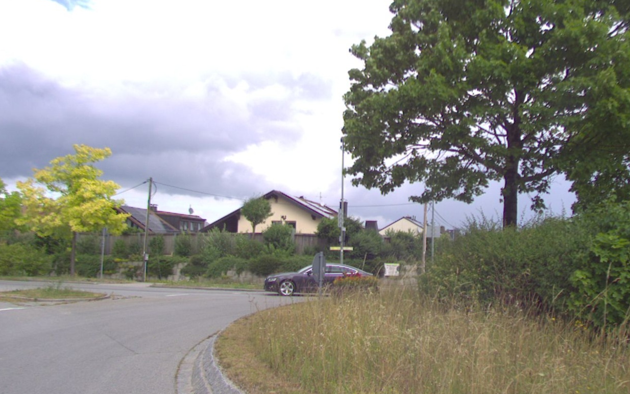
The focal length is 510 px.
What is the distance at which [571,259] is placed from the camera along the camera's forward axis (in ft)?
19.5

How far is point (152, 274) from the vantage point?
33.6m

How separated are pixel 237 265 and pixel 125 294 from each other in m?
8.75

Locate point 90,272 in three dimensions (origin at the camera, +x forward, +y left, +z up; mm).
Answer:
(36276, 15285, -5055)

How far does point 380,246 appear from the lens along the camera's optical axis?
32.0 meters

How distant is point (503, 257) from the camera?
724 centimetres

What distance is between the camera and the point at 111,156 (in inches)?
1190

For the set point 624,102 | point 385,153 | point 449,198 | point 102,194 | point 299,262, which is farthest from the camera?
point 299,262

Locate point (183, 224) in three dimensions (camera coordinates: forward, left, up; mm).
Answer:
(64859, 16140, -3417)

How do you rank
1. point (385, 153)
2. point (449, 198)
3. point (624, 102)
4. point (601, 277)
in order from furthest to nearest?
point (449, 198) → point (385, 153) → point (624, 102) → point (601, 277)

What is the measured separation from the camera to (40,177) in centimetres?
3047

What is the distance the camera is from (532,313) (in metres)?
6.91

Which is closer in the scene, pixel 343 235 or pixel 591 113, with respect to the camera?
pixel 591 113

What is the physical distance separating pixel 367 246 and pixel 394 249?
220 centimetres

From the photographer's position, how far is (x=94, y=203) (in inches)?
1124

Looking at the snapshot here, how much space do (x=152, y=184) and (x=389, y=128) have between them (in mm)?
27077

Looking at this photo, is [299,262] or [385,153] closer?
[385,153]

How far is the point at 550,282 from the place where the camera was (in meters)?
6.20

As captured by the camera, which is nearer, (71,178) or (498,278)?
(498,278)

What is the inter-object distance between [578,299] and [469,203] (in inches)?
281

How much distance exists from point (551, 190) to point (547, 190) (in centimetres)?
14

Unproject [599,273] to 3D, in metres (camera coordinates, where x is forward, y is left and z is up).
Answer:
(5.62, -3.32, -0.86)

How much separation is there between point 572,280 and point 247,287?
2545 centimetres
